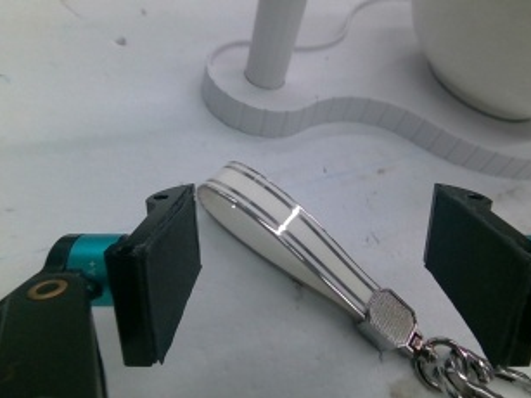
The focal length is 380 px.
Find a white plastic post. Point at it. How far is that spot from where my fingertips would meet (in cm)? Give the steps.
Where the fingertips would meet: at (314, 228), depth: about 11.2 cm
White plastic post: at (279, 18), depth: about 15.5 cm
Ahead = object depth - fingertip depth = 15.5 - 11.2 = 4.3 cm
Right of the fingertips: about -1.1 cm
Down from the fingertips: about -8.5 cm
Straight-line distance = sqrt(ahead^2 + right^2 + down^2) = sqrt(4.3^2 + (-1.1)^2 + (-8.5)^2) = 9.6 cm
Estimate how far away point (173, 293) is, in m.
0.080
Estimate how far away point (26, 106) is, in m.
0.155
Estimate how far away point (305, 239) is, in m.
0.126
